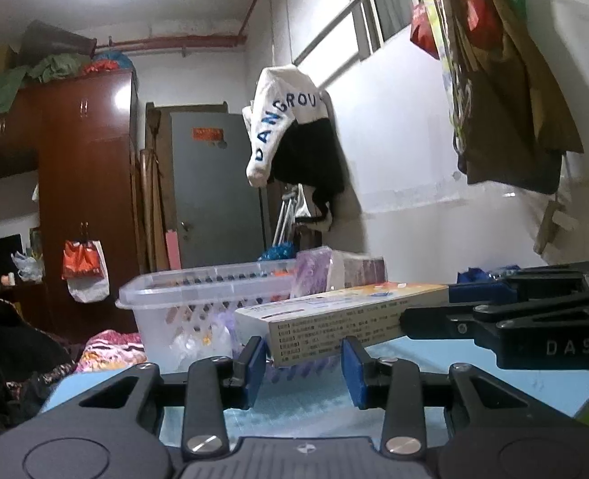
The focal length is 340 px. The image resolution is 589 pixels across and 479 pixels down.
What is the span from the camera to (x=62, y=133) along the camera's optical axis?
6.580 ft

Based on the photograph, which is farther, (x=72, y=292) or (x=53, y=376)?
(x=72, y=292)

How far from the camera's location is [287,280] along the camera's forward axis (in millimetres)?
309

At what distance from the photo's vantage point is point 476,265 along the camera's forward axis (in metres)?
0.880

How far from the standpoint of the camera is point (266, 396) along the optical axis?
32.2 cm

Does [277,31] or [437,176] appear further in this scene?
[277,31]

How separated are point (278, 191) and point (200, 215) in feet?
2.184

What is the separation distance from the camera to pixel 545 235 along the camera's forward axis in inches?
24.50

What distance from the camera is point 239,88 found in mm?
3078

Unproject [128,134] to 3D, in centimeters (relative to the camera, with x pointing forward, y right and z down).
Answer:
(221.8, -122.8, -80.3)

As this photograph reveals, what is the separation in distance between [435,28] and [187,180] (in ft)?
7.890

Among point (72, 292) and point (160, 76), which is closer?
point (72, 292)

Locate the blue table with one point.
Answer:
(529, 385)

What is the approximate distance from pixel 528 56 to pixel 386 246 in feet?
2.977

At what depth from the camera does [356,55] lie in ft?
4.385

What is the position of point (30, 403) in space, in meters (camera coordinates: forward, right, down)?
(0.687, -0.801, 0.465)

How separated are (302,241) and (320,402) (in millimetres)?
1656

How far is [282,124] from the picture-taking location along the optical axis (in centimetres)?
135.9
